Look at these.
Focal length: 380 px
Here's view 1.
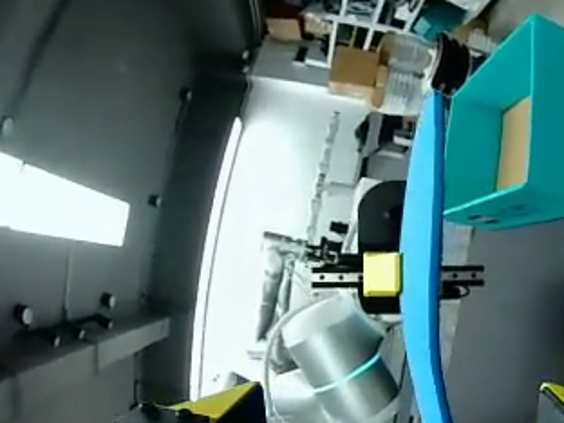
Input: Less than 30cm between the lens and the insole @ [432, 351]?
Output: yes
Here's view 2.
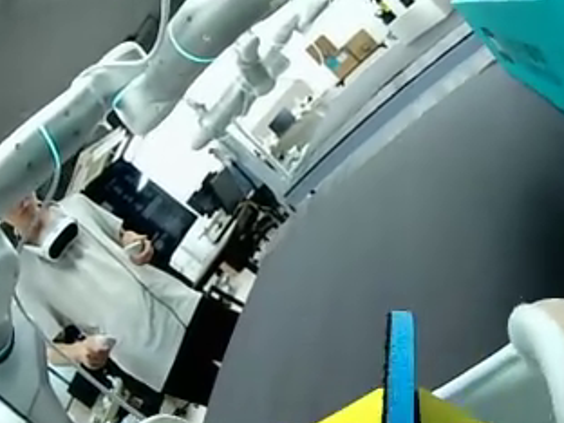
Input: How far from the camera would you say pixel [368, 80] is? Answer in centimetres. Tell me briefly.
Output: Roughly 180.7cm from the viewpoint.
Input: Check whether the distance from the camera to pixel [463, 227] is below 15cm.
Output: no
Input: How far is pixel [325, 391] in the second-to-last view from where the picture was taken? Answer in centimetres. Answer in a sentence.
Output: That's 42.6cm.
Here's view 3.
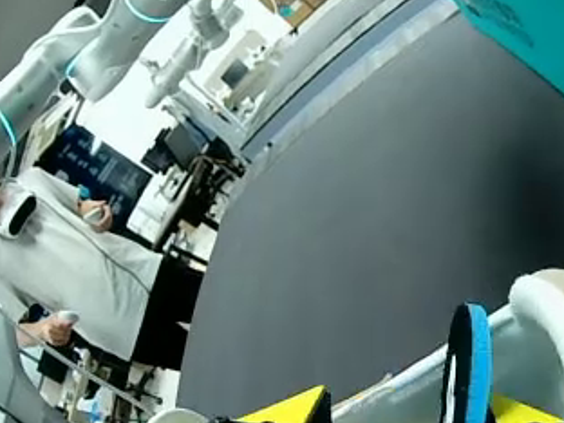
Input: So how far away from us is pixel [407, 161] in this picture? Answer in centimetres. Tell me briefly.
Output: Somewhere near 38.2cm.
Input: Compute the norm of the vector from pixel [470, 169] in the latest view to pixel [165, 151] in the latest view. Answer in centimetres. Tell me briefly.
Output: Somewhere around 538.6cm.
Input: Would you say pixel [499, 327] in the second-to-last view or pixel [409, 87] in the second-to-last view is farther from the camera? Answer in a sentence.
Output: The farther one is pixel [409, 87] in the second-to-last view.
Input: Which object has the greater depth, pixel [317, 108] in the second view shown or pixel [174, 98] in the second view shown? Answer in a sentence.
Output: I'd go with pixel [317, 108] in the second view shown.
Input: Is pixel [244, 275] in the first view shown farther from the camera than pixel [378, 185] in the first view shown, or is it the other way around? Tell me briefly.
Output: Pixel [244, 275] in the first view shown, I'd say.
